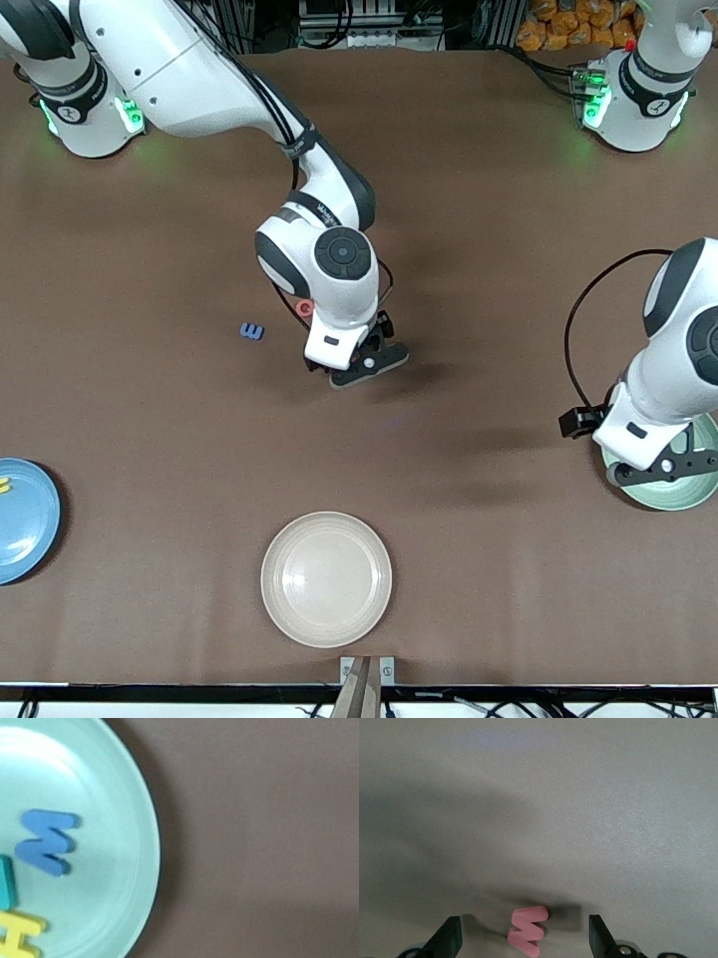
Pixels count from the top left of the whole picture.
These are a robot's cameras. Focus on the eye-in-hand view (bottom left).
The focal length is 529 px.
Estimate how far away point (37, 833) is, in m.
0.316
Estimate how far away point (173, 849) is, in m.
0.321
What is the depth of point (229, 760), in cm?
31.0
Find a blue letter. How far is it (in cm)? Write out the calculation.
Location: (49, 839)
Endpoints: (39, 870), (52, 811)
Size in the image = sqrt((52 - 39)^2 + (870 - 811)^2) = 60 px
True size ≈ 3.7 cm
Depth = focal length * true size / size in the image = 529 * 3.7 / 60 = 32.6 cm
